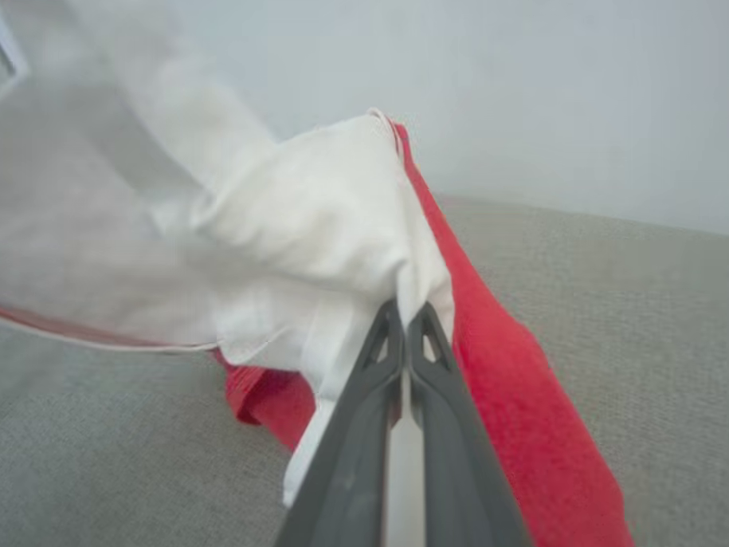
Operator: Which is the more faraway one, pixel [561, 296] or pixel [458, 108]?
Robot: Pixel [458, 108].
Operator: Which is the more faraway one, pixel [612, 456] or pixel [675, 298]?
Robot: Pixel [675, 298].
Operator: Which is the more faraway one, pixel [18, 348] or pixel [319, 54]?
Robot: Pixel [319, 54].
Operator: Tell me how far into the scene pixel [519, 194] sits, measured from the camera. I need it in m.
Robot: Approximately 0.50 m.
